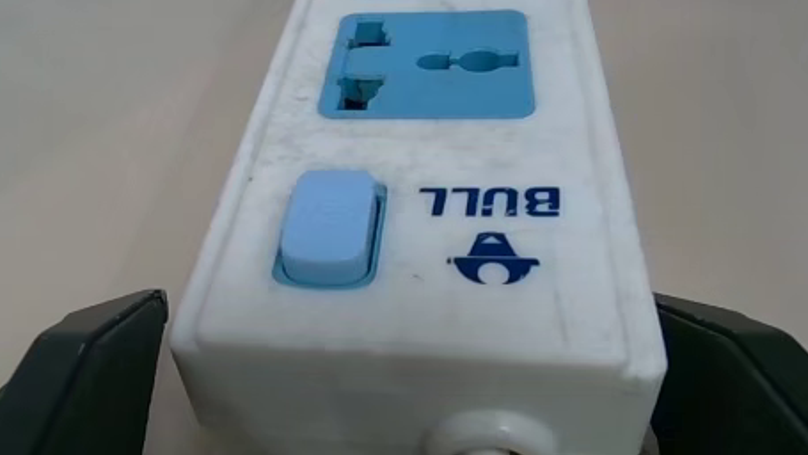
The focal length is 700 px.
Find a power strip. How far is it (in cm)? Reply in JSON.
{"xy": [418, 292], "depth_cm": 8.1}
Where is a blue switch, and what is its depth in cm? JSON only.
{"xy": [331, 228], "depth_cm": 8.5}
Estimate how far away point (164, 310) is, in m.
0.103
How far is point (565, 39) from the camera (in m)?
0.113
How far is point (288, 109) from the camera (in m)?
0.109
